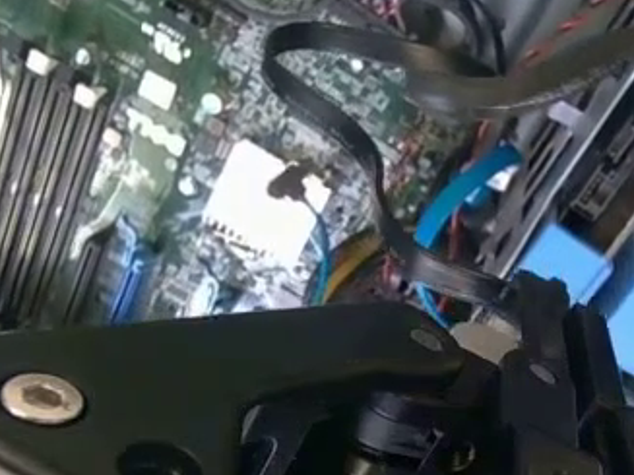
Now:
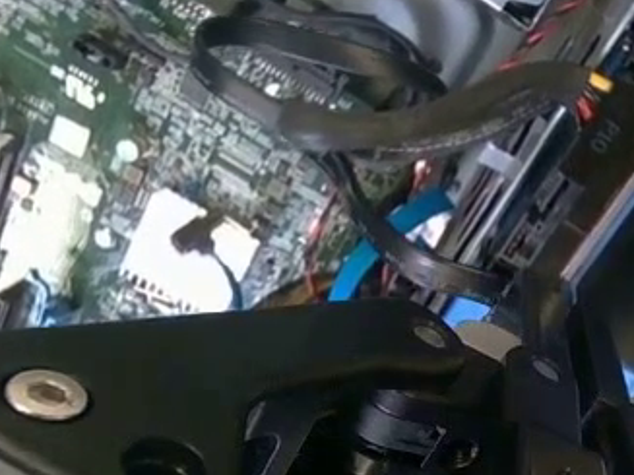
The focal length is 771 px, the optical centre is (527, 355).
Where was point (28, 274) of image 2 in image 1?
[117, 219]
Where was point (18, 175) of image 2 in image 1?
[109, 126]
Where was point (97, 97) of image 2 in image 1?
[184, 53]
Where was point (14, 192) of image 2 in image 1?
[105, 143]
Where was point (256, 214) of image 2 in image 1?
[328, 164]
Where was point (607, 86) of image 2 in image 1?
out of view
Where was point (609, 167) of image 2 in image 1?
out of view
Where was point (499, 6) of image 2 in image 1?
out of view
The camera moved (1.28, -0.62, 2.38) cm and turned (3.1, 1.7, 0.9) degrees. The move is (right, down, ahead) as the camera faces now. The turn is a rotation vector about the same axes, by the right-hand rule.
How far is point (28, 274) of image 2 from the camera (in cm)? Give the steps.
Match in image 1: (117, 219)
Lens distortion: too large to triangulate
Depth ≈ 32.8 cm
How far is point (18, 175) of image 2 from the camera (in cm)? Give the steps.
Match in image 1: (109, 126)
Lens distortion: too large to triangulate
Depth ≈ 30.9 cm
